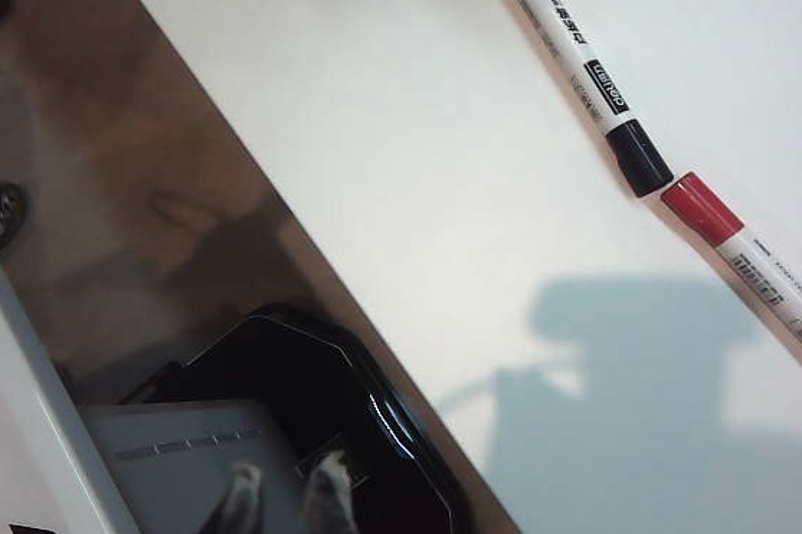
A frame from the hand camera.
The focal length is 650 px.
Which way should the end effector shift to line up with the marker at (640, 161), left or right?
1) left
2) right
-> 2)
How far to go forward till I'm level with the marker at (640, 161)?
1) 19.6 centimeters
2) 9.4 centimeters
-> 1)
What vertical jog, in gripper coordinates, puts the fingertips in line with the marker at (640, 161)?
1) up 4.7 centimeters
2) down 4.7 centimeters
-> 2)
